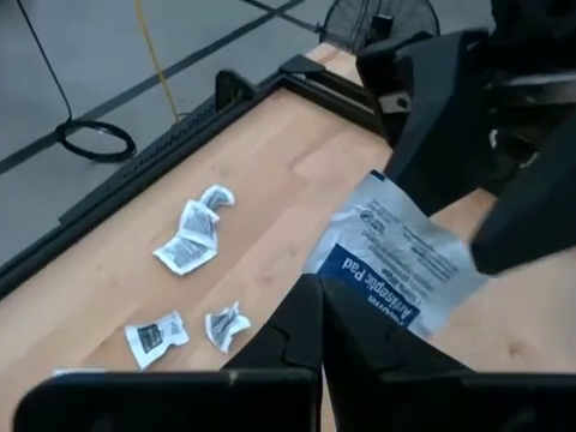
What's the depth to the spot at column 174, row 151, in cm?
Maybe 51.8 cm.
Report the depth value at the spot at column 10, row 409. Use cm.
The depth is 32.3 cm.
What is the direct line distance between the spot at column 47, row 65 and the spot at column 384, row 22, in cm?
Around 166.6 cm.
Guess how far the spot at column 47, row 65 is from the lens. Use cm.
Approximately 194.3 cm.
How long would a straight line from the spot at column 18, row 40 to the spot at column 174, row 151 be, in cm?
Somewhere around 218.1 cm.
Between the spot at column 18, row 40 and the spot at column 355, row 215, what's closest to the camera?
The spot at column 355, row 215, by the look of it.
